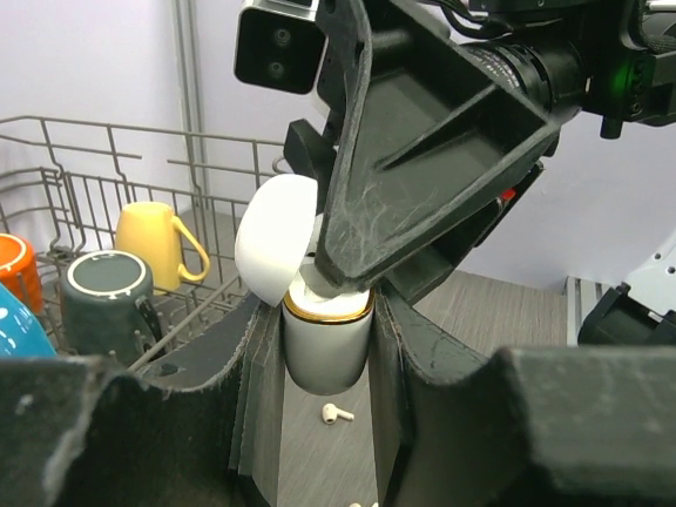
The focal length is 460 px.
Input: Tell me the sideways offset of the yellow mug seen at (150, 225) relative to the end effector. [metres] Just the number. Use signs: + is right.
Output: -0.215
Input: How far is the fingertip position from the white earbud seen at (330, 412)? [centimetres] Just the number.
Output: 35.0
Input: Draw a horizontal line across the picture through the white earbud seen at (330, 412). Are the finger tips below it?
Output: no
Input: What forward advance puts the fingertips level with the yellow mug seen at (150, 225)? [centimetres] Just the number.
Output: 26.8
